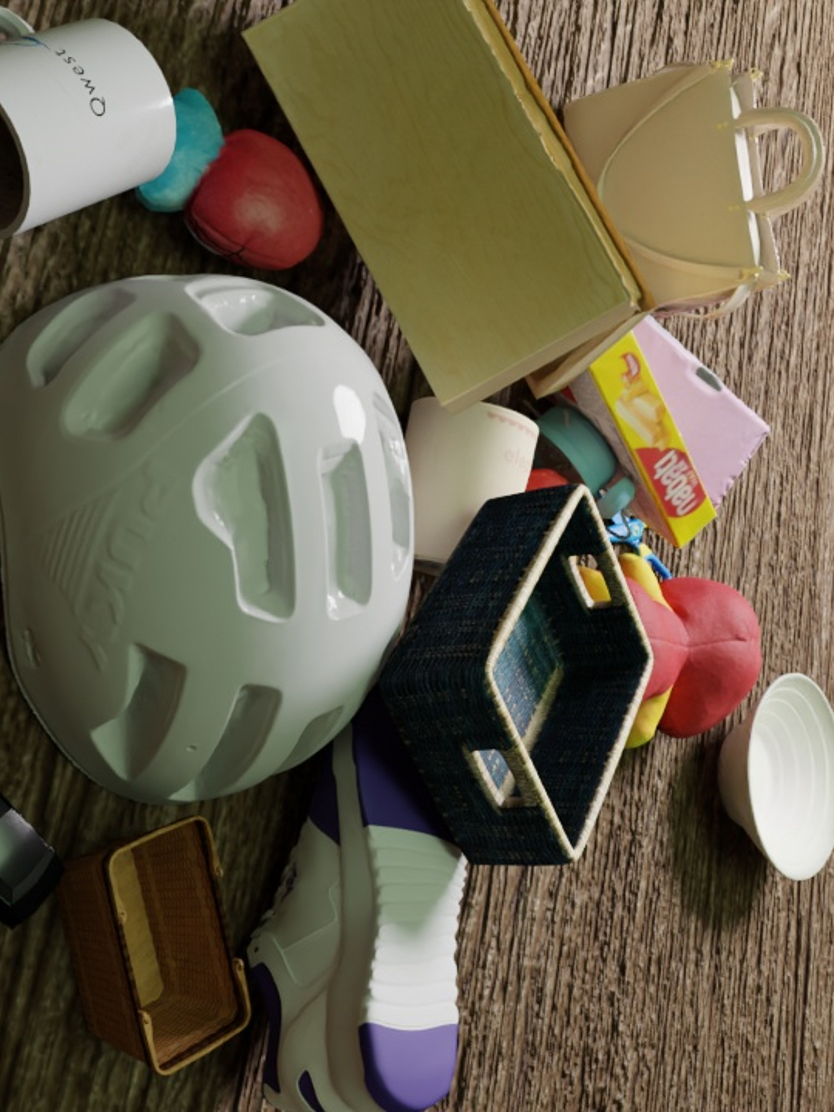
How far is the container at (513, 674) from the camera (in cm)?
82.5
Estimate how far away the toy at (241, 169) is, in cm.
79.5
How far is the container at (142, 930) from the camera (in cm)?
70.6
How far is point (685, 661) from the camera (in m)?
1.027
